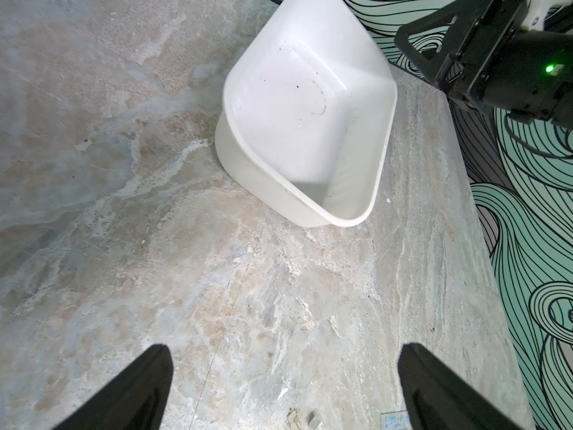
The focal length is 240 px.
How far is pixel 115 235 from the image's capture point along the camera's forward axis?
0.172 m

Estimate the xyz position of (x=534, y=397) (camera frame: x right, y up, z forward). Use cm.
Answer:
(53.0, -36.4, 50.9)

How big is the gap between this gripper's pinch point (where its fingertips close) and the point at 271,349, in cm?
13.5

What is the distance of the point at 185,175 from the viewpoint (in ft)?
0.683

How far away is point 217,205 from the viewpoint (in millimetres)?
217

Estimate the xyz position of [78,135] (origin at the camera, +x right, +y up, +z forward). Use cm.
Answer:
(-15.0, 5.3, 17.4)

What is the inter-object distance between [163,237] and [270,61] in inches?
9.03

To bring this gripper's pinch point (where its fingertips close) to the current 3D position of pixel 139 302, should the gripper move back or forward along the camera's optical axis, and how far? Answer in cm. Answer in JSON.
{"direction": "forward", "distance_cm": 7.6}

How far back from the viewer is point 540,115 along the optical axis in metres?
0.210

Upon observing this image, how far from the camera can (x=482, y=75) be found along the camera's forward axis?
0.220m

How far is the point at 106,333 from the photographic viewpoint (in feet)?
0.515

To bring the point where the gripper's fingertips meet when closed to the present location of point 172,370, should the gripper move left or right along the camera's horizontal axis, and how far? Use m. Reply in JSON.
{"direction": "left", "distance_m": 0.046}

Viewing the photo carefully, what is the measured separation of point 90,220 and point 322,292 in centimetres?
21.1

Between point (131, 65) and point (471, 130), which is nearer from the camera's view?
point (131, 65)

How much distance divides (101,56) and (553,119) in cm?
37.6

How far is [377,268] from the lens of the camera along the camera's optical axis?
1.026 feet

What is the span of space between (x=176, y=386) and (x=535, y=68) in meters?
0.365

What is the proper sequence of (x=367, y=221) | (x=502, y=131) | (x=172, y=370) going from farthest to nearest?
(x=502, y=131) → (x=367, y=221) → (x=172, y=370)

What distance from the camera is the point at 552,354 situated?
48.7cm

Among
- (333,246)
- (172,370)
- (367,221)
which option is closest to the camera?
(172,370)

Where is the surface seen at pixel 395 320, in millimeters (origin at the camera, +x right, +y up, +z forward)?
(141, -128, 310)

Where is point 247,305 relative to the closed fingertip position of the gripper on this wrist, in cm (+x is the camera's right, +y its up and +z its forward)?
(-3.4, -2.2, 11.6)

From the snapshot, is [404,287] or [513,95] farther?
[404,287]

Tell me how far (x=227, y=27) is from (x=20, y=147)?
0.721 ft

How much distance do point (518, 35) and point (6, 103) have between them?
392 millimetres

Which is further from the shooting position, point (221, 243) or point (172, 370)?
point (221, 243)

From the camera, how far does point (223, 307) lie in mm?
200
